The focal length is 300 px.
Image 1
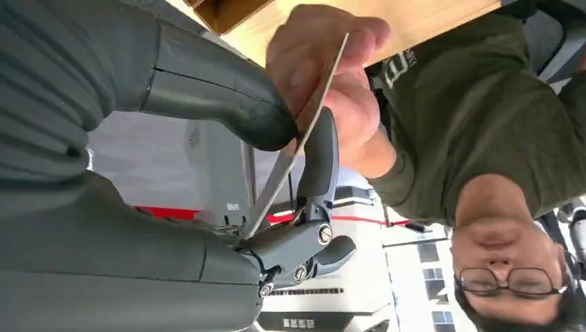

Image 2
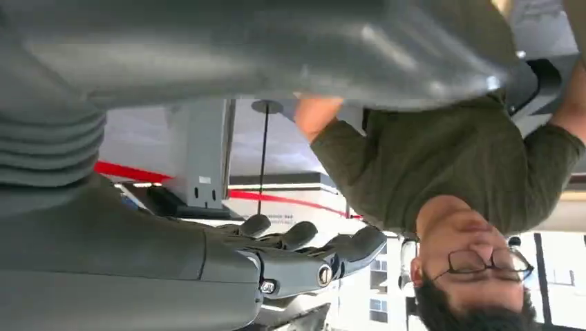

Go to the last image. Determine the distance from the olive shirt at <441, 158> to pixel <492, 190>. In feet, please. 0.4 ft.
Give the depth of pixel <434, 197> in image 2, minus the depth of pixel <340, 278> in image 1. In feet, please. -15.9 ft.
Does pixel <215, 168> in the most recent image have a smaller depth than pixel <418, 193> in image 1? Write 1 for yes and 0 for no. 0
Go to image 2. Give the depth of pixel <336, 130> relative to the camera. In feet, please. 2.5 ft.
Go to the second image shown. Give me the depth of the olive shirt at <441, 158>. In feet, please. 2.4 ft.
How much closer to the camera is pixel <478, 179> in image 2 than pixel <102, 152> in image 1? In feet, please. 6.8 ft.
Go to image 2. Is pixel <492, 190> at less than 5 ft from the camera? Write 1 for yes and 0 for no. 1
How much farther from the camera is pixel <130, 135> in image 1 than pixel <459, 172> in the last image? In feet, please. 6.0 ft.
